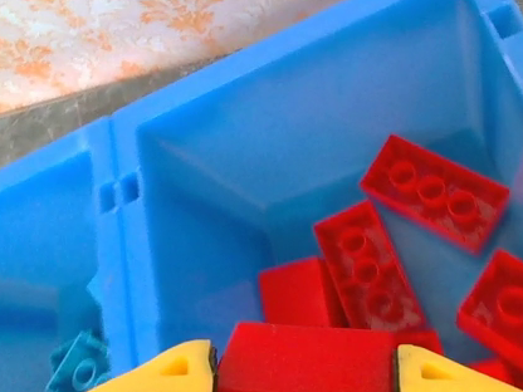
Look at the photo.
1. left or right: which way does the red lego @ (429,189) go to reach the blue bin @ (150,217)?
left
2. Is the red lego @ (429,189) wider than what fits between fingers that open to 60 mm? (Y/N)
N
